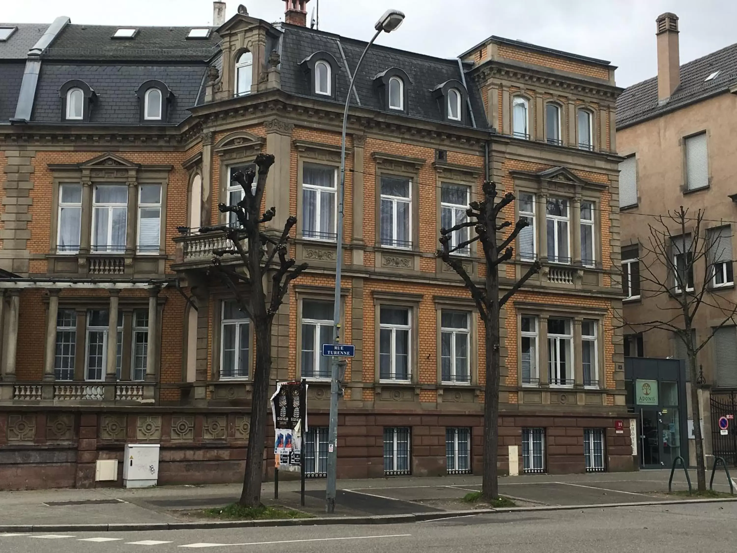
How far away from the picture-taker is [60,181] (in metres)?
29.8

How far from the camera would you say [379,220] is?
2911 cm

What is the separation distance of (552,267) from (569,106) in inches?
214

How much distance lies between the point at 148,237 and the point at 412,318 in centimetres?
827

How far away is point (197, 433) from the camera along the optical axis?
2445 cm

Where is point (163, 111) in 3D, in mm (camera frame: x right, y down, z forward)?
(-6230, -5006, 30250)

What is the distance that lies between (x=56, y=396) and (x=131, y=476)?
5008 mm

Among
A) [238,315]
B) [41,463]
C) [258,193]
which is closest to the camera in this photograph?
[258,193]

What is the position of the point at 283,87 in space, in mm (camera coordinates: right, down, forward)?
(-2378, -5298, 27969)

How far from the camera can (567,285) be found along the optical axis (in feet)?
104

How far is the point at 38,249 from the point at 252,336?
752cm

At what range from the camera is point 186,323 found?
28844 mm

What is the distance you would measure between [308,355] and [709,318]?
700 inches

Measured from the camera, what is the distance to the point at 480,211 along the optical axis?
72.9 ft

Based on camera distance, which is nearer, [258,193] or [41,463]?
[258,193]

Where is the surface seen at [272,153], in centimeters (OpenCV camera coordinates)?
(-263, -336, 2717)

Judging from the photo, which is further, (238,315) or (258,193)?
(238,315)

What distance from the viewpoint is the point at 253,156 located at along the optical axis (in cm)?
2750

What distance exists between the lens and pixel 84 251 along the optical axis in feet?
95.9

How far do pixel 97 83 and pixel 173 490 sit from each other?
14.0 m

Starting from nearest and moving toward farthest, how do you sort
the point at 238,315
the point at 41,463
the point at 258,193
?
the point at 258,193 → the point at 41,463 → the point at 238,315

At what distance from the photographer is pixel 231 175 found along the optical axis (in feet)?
92.1

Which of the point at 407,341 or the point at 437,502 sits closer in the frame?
the point at 437,502
